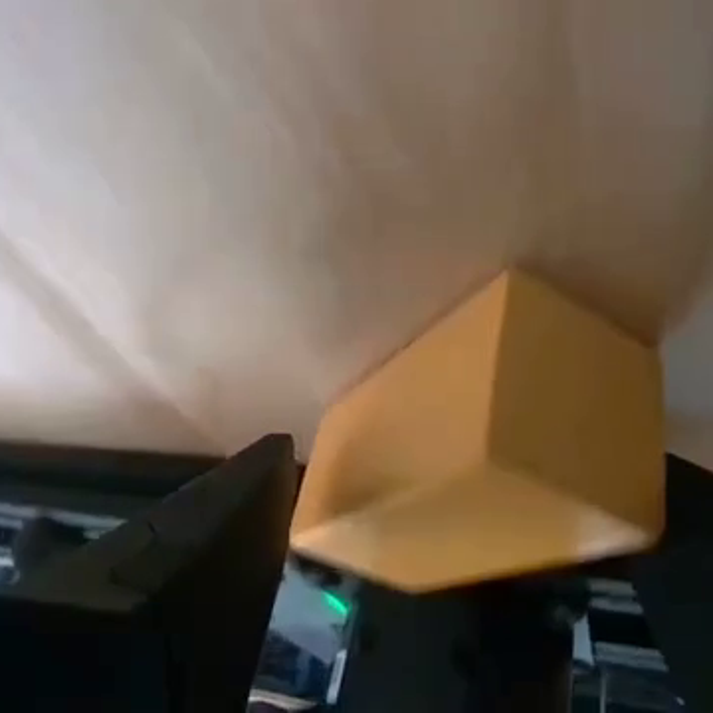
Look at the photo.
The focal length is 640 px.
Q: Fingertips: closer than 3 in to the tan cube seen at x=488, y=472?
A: Yes.
